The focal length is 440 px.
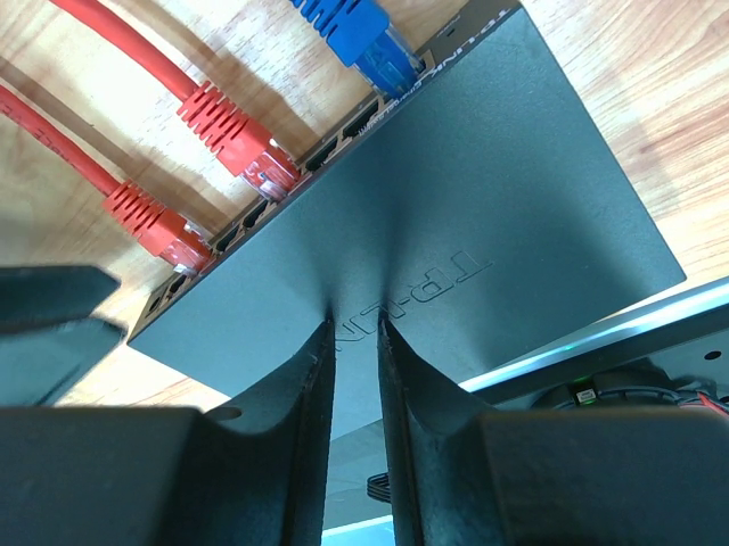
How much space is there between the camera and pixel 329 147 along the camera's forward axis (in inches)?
4.67

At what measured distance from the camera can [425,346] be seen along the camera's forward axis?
151 mm

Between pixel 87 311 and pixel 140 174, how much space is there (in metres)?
0.052

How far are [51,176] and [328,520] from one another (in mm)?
294

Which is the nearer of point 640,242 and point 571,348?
point 640,242

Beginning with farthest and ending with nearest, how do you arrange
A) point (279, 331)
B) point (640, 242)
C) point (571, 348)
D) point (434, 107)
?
point (571, 348), point (279, 331), point (640, 242), point (434, 107)

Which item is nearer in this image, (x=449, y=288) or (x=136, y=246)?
(x=449, y=288)

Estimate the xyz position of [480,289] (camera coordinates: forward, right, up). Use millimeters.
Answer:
(131, 36, -6)

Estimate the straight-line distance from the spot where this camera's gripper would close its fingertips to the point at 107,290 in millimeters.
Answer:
87

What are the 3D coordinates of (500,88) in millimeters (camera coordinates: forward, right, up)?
(92, 29, 38)

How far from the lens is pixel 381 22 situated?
9.2cm

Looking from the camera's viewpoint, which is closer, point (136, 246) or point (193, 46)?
point (193, 46)

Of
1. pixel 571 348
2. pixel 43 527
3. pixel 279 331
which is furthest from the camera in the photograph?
pixel 571 348

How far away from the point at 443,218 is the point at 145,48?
8.2 cm

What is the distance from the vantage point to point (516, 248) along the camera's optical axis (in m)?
0.120

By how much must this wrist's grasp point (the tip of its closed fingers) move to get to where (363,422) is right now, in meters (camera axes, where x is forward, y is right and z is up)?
(0.036, 0.003, -0.043)

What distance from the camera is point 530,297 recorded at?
0.133m

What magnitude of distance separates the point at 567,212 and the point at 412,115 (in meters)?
0.048

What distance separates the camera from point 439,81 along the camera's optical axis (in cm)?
9.2

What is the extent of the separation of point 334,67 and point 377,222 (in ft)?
0.137

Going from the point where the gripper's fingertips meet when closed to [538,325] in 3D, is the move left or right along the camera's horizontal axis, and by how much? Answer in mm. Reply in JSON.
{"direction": "right", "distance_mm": 59}

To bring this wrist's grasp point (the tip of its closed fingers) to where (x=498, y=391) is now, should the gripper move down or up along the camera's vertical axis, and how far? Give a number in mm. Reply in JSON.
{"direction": "down", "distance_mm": 38}

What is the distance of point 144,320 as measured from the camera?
15.5 cm

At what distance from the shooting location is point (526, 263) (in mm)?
124

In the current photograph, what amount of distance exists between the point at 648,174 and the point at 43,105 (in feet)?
0.586

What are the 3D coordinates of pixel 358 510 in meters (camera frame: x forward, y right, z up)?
(0.308, -0.001, -0.168)

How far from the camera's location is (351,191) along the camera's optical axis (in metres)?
0.110
